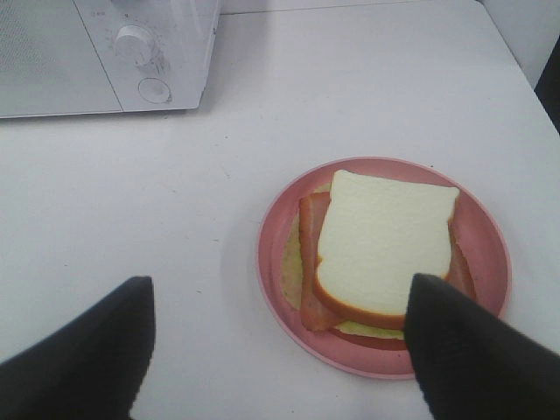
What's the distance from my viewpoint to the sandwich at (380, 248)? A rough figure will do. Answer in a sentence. Seen from the camera, the sandwich at (380, 248) lies at a depth of 34 centimetres.
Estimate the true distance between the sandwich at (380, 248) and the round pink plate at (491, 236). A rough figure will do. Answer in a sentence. The sandwich at (380, 248) and the round pink plate at (491, 236) sit about 11 centimetres from each other.
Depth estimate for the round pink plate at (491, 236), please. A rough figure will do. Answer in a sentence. Relative to the camera, the round pink plate at (491, 236) sits at a depth of 38 centimetres.
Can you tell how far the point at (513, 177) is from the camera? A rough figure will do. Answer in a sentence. The estimated depth of the point at (513, 177) from the camera is 45 centimetres.
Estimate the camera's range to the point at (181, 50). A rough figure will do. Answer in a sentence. From the viewpoint of this photo, the point at (181, 50) is 46 centimetres away.
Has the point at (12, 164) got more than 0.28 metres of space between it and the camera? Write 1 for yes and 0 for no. 1
